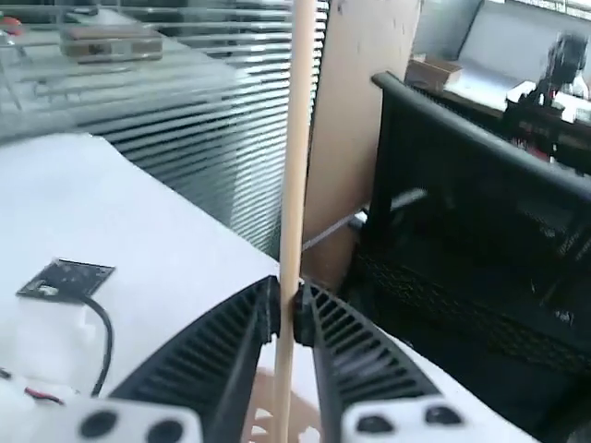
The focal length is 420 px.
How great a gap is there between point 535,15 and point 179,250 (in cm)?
221.1

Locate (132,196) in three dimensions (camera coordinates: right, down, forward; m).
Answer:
(-0.230, -0.035, 0.559)

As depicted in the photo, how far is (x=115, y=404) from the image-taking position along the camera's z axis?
0.077 m

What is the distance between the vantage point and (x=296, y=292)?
5.21 inches

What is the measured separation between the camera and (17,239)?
0.449 meters

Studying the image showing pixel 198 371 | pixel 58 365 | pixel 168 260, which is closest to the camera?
pixel 198 371

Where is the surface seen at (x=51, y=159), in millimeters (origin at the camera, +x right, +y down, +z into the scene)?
(-354, -88, 585)

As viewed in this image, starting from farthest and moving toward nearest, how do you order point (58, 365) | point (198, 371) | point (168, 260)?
point (168, 260)
point (58, 365)
point (198, 371)

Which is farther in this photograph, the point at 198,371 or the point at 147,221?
the point at 147,221

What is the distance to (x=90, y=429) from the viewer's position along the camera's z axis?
7.3cm

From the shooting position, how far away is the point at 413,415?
2.98 inches

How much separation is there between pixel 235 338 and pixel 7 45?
65.9cm

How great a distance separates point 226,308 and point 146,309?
334 millimetres

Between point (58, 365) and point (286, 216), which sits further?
point (58, 365)

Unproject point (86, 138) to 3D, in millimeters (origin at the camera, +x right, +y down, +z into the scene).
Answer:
(-338, -129, 650)

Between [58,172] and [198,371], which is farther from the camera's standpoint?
[58,172]

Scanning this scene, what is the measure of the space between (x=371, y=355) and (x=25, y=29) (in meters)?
0.685

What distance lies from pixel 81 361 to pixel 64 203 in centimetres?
24.0

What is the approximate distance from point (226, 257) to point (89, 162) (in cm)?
26.8

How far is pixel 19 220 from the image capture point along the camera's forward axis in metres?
0.474

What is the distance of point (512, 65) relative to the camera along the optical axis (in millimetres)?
2083

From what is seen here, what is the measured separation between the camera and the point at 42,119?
0.637 metres

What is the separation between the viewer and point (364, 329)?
0.349 ft
